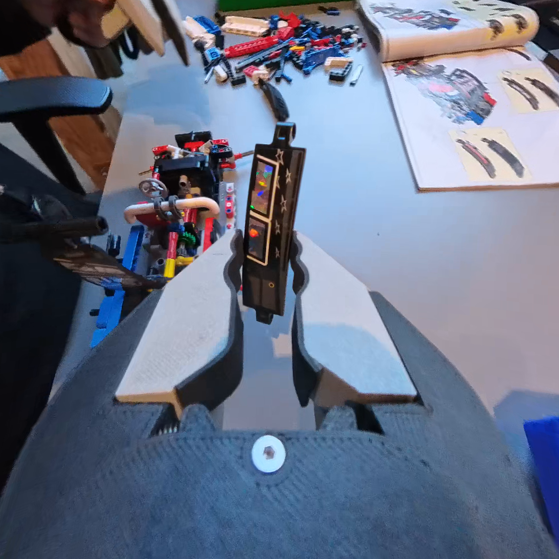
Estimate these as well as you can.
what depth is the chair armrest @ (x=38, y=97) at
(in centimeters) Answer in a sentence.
The chair armrest @ (x=38, y=97) lies at roughly 40.4 cm from the camera.
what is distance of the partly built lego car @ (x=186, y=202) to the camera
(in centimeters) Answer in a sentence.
The range from the camera to the partly built lego car @ (x=186, y=202) is 22.1 cm.
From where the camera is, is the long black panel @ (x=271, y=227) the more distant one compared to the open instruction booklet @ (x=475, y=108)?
nope
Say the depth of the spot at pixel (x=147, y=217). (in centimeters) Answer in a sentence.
The distance from the camera to the spot at pixel (x=147, y=217) is 22.5 cm.
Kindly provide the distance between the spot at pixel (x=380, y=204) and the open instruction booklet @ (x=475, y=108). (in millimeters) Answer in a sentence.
The vector from the spot at pixel (x=380, y=204) to the open instruction booklet @ (x=475, y=108) has a length of 191 mm.
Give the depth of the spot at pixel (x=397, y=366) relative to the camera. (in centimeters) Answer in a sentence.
The estimated depth of the spot at pixel (x=397, y=366) from the camera is 7.3 cm.
